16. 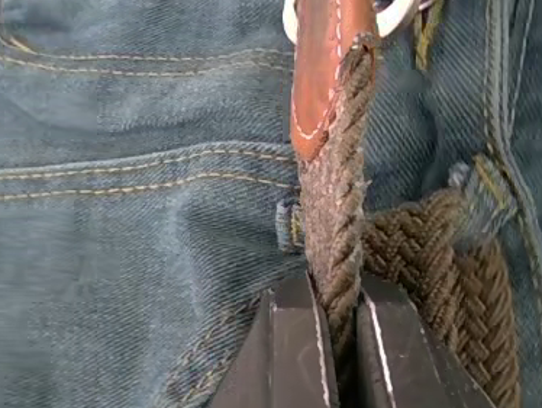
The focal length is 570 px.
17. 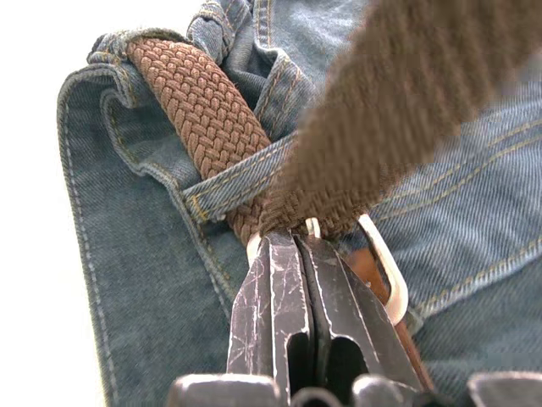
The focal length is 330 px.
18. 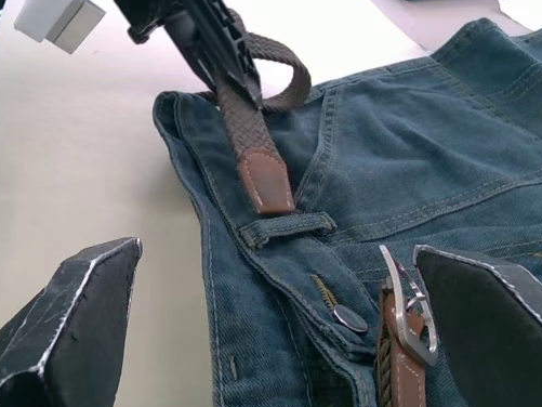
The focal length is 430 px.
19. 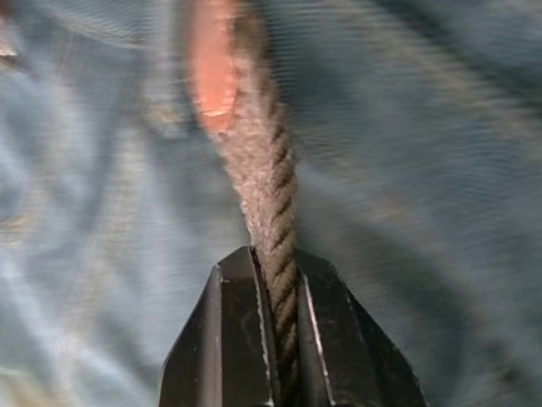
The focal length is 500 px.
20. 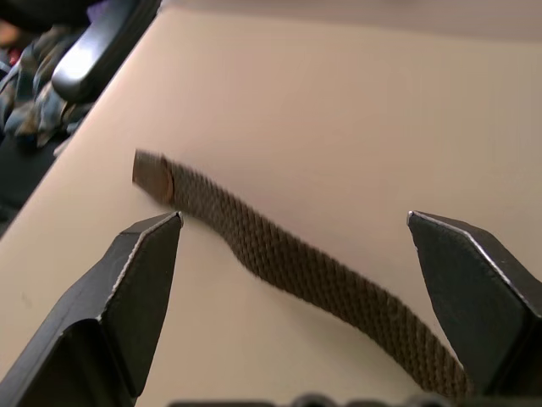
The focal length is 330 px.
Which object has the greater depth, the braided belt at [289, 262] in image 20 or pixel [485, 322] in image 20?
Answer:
the braided belt at [289, 262] in image 20
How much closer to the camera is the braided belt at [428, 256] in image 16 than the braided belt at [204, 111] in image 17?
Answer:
0.021 metres
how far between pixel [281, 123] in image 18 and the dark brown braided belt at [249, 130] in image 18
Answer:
0.066 metres
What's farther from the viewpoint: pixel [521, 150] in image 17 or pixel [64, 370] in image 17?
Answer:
pixel [521, 150] in image 17
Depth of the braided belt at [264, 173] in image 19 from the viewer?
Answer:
0.083 metres
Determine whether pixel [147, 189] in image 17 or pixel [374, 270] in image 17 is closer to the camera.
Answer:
pixel [374, 270] in image 17
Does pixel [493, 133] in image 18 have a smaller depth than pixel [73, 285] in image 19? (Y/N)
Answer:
N
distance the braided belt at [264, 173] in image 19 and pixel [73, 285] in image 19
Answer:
0.141 metres
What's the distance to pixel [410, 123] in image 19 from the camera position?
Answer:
0.097 metres
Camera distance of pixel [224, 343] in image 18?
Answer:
0.160 metres
